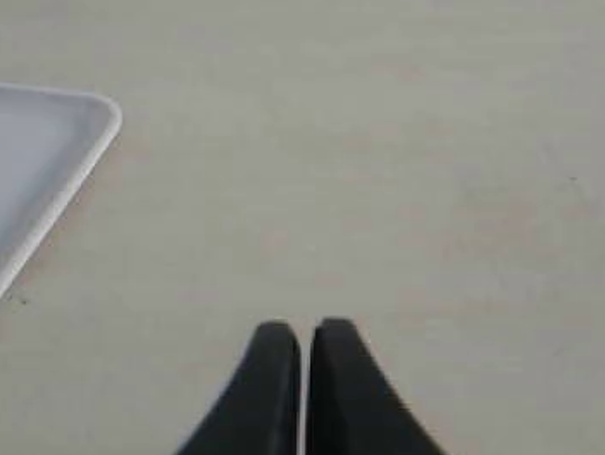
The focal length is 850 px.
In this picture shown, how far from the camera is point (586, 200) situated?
0.431m

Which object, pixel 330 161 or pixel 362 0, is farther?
pixel 362 0

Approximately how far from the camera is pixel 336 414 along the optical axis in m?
0.092

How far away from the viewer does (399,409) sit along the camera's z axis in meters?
0.094

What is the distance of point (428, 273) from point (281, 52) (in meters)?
0.227

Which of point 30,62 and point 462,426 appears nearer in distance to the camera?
point 462,426

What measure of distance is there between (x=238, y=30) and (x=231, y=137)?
0.446 feet

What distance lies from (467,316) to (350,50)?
0.815ft

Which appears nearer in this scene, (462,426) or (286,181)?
(462,426)

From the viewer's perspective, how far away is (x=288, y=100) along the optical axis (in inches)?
20.07

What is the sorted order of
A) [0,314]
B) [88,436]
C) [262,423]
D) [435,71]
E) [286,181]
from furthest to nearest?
[435,71], [286,181], [0,314], [88,436], [262,423]

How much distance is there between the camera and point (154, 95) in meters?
0.516

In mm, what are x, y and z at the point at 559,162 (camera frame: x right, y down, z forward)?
(139, -35, 458)

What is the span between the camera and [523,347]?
357 millimetres

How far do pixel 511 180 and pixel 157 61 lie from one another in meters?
0.245

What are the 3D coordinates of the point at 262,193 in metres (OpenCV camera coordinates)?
(-0.021, -0.017, 0.440)

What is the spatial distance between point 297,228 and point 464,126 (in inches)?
5.18

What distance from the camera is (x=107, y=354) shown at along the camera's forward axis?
1.172 feet

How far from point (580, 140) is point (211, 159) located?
0.206m

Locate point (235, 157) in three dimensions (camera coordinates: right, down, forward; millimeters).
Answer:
(-37, -38, 464)

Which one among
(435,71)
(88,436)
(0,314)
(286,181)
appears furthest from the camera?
(435,71)

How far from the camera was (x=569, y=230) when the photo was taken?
414 millimetres

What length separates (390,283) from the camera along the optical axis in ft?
1.272
